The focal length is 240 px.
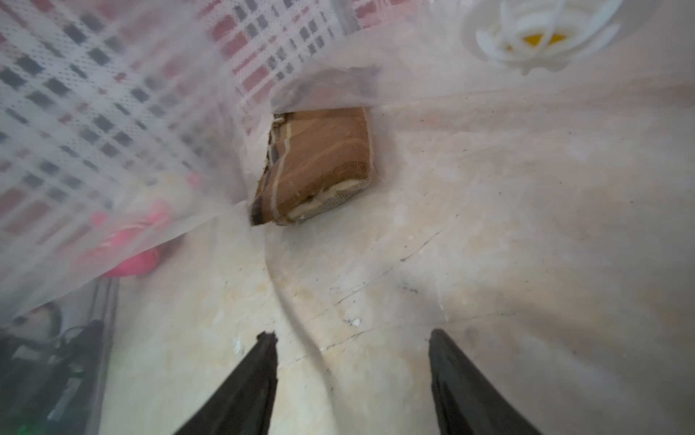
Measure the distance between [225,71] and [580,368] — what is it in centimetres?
67.6

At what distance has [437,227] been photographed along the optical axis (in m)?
0.20

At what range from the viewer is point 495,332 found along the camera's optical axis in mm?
140

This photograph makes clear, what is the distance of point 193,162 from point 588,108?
65.1 centimetres

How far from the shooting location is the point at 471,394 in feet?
0.21

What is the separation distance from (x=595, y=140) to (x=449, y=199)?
108 millimetres

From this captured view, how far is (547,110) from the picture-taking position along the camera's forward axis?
0.22 metres

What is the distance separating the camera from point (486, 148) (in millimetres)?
223

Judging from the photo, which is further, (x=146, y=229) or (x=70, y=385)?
(x=146, y=229)

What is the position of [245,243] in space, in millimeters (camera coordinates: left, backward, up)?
(132, -312, -35)

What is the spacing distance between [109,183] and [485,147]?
64.8cm

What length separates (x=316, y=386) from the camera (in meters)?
0.17

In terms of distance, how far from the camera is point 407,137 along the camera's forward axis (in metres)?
0.28

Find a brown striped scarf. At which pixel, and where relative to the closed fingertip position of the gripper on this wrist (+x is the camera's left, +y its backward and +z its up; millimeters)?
(319, 165), offset (28, -139, 94)

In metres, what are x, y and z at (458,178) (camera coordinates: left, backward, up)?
(-0.098, -0.217, 0.029)

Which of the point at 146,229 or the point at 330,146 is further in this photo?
the point at 146,229

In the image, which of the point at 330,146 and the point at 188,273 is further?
the point at 188,273

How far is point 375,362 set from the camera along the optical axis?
160 mm
